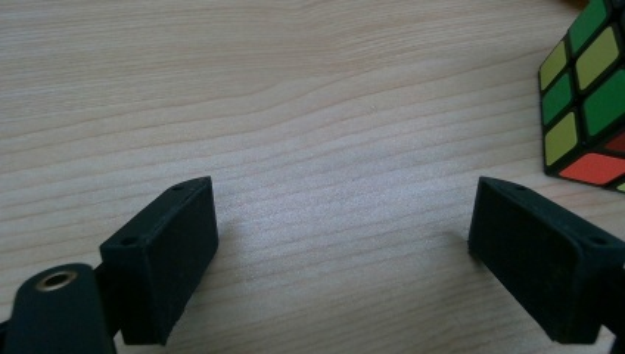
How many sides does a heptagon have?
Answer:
Seven sides
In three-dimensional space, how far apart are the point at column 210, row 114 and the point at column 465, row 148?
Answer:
~9.9 centimeters.
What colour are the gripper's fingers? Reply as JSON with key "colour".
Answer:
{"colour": "black"}
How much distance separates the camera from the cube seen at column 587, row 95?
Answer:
~10.2 centimeters.
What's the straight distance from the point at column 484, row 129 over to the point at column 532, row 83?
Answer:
~3.6 centimeters.
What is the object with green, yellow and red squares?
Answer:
A Rubik's cube
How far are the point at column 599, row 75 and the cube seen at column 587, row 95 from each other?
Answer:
~0.6 centimeters.
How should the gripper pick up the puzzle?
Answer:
Grip opposite sides, without twisting layers
